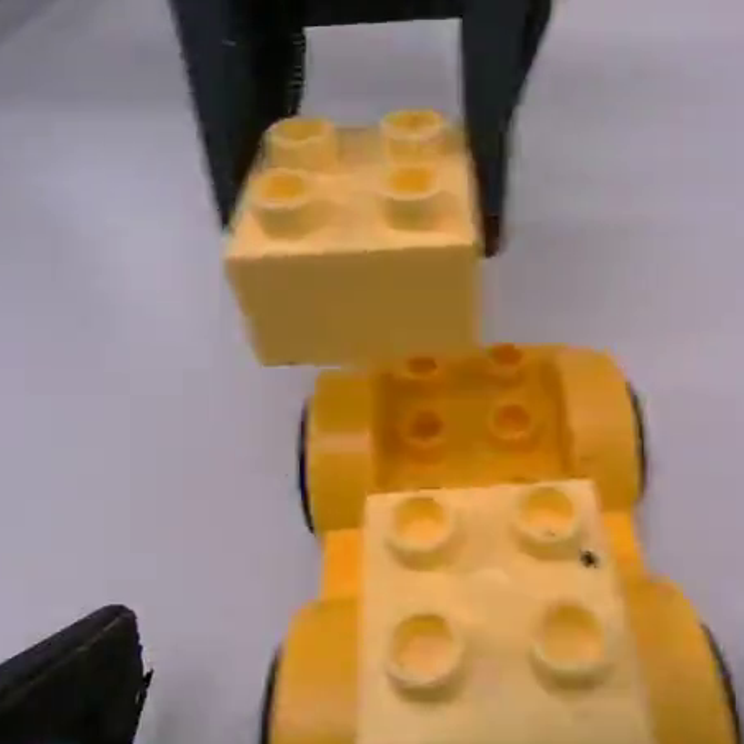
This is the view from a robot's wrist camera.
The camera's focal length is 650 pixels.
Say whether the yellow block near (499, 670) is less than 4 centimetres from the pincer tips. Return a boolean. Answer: true
